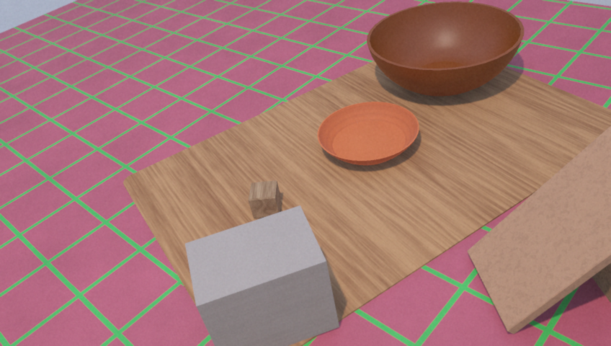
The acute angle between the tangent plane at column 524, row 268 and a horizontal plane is 45 deg.
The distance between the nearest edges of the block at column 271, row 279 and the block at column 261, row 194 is 0.06 metres.
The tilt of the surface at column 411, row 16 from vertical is 16 deg.
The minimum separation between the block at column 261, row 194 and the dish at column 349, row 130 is 0.05 metres.
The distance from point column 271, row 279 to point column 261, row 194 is 0.13 metres.
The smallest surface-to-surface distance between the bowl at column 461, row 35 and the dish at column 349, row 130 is 0.02 metres.
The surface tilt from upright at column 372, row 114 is 44 deg.
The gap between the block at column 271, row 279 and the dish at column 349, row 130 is 0.10 metres.
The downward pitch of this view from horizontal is 38 deg.
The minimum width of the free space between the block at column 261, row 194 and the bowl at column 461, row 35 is 0.15 metres.
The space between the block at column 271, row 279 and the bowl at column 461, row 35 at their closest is 0.20 metres.
